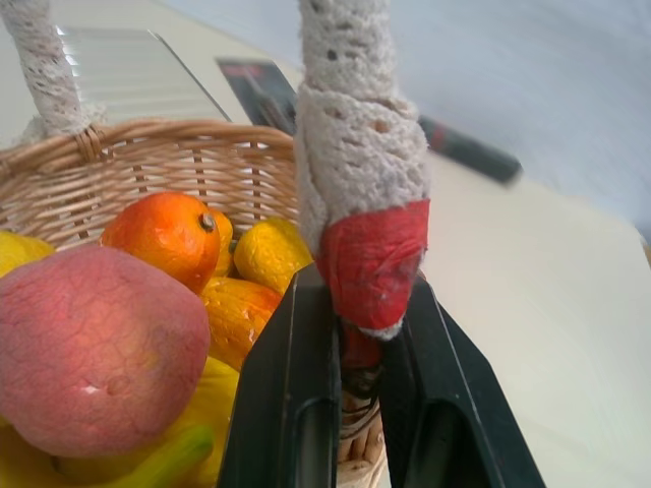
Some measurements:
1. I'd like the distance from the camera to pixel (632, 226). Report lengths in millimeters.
around 533 mm
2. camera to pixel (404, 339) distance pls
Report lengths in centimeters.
around 6.5 cm
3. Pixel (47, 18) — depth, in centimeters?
around 18.9 cm
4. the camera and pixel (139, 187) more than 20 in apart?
nope
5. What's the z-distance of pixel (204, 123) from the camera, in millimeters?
around 237 mm
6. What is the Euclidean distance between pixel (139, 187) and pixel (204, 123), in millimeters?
around 55 mm
